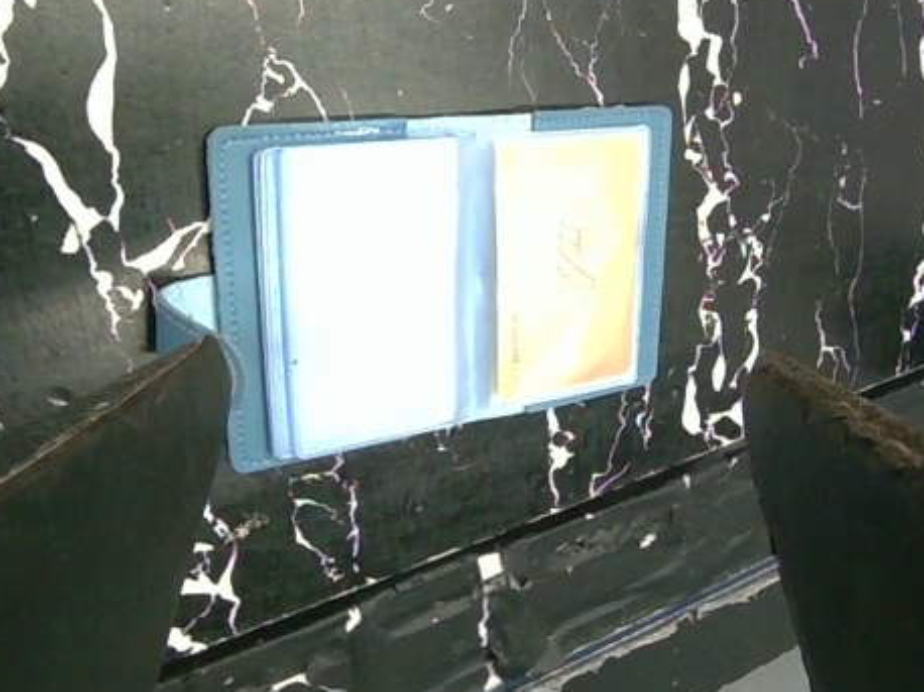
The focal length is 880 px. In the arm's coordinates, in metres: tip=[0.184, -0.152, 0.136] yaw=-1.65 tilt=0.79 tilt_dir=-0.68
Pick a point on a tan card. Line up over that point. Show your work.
Tan card: at (569, 176)
Going straight down, the gripper lands at: (282, 231)
Gap right in the picture: about 0.097 m
Gap up in the picture: about 0.008 m
Picture right, in the arm's axes = (cos(yaw), sin(yaw)) = (cos(-1.65), sin(-1.65)) = (-0.079, -0.997)
Picture up, in the arm's axes = (-sin(yaw), cos(yaw)) = (0.997, -0.079)
Move = gap right * picture right + gap up * picture up = 0.097 * (-0.079, -0.997) + 0.008 * (0.997, -0.079) = (0.000, -0.097) m
Goal = tip + move = (0.184, -0.152) + (0.000, -0.097) = (0.184, -0.249) m
Distance to move = sqrt(0.000^2 + (-0.097)^2) = 0.097 m
Lined up before moving (within 0.02 m)? 0.097 >= 0.02, so no
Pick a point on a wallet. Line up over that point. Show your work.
Wallet: at (428, 297)
Going straight down, the gripper lands at: (282, 231)
Gap right in the picture: about 0.044 m
Gap up in the picture: about -0.026 m
Picture right, in the arm's axes = (cos(yaw), sin(yaw)) = (cos(-1.65), sin(-1.65)) = (-0.079, -0.997)
Picture up, in the arm's axes = (-sin(yaw), cos(yaw)) = (0.997, -0.079)
Move = gap right * picture right + gap up * picture up = 0.044 * (-0.079, -0.997) + (-0.026) * (0.997, -0.079) = (-0.029, -0.042) m
Goal = tip + move = (0.184, -0.152) + (-0.029, -0.042) = (0.155, -0.194) m
Distance to move = sqrt((-0.029)^2 + (-0.042)^2) = 0.051 m
Lined up before moving (within 0.02 m)? 0.051 >= 0.02, so no
